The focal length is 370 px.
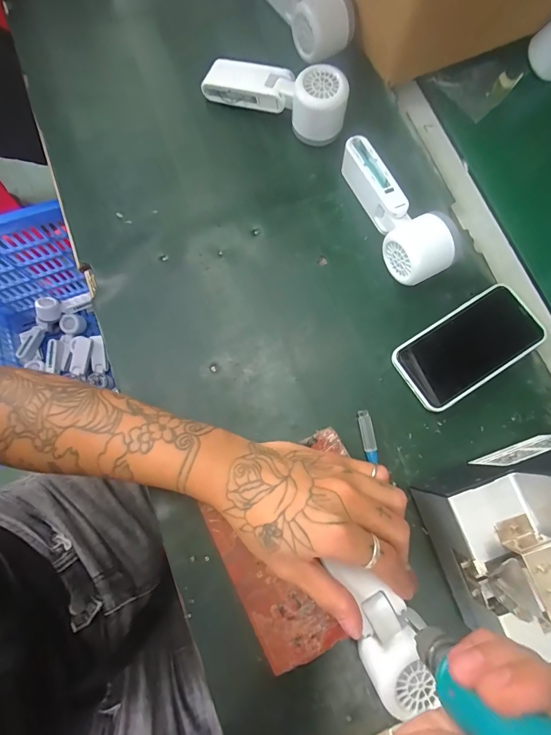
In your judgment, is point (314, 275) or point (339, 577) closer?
point (339, 577)

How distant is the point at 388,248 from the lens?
0.375m

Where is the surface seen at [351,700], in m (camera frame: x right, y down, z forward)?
(0.063, 0.276, 0.308)

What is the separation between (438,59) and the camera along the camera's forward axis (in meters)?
0.423

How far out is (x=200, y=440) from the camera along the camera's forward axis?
0.920ft

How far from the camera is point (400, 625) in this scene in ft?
0.905

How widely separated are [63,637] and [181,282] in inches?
14.38

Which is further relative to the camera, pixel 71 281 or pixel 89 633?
pixel 71 281

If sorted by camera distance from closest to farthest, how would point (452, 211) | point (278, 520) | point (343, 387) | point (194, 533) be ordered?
point (278, 520), point (194, 533), point (343, 387), point (452, 211)

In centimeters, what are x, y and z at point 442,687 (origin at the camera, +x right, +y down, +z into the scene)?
(8.4, 16.2, 18.7)

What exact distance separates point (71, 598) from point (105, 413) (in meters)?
0.251

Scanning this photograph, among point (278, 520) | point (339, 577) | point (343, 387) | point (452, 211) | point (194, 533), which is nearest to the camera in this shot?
point (278, 520)

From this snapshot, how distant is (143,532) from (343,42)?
0.656 meters

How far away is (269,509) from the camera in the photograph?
0.249m

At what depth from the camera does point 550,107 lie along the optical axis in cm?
52.6

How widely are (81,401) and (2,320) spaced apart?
99.2cm

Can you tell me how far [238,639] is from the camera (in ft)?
1.051

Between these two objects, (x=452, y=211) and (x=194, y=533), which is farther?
(x=452, y=211)

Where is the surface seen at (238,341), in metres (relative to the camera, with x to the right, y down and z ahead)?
(-0.038, -0.027, 0.380)

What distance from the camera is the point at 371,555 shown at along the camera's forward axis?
24.1cm

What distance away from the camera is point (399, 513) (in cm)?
26.7

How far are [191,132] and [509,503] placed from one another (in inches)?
19.76

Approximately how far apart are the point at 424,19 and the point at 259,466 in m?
0.456
